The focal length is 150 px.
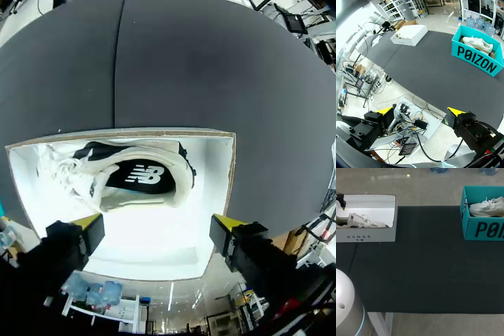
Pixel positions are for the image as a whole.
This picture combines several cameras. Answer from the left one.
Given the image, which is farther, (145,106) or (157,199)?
(145,106)

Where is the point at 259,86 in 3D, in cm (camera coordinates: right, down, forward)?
(20.1, -17.0, 23.7)

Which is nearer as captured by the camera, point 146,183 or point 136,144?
point 136,144

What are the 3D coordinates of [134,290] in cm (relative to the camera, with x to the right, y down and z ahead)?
(-37.2, 155.3, 134.0)

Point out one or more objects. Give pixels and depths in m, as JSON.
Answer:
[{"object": "shoe", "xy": [132, 175], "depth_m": 0.228}]

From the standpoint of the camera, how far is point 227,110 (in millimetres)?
250

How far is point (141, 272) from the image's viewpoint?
0.27 meters

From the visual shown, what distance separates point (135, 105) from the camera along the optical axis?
0.780 ft

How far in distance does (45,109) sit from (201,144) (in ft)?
1.10

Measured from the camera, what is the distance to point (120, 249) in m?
0.31

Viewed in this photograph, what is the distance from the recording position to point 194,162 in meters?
0.27

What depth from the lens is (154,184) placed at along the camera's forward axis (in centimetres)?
23.0

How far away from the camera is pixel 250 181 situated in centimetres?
29.8

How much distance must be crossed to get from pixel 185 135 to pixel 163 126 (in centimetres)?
10.2

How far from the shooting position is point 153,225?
30.3 centimetres

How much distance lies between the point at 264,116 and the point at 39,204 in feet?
1.78

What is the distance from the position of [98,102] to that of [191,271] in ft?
1.29
